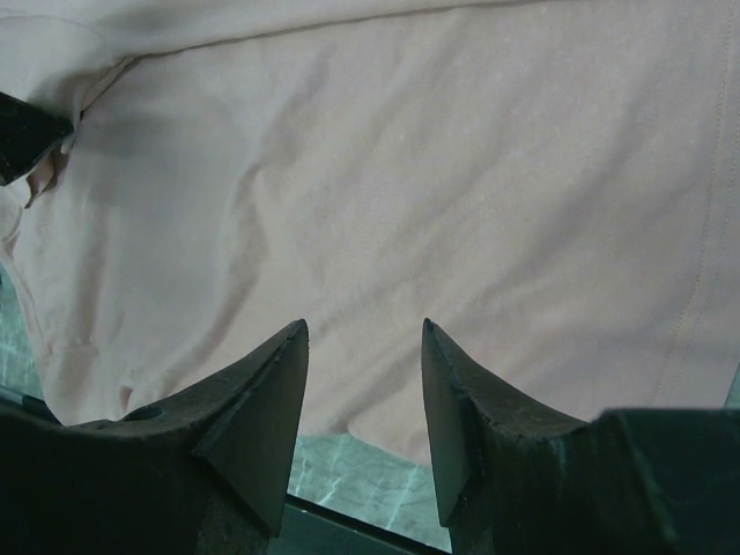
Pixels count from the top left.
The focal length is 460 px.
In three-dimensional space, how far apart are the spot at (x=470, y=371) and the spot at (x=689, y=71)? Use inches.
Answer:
6.8
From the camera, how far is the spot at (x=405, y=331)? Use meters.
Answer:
0.265
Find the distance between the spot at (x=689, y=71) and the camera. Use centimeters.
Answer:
18.4
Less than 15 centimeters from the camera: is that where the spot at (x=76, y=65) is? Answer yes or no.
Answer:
No.
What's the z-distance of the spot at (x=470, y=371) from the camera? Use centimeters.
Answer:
9.9
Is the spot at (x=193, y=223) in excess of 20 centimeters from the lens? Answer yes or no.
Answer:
Yes.
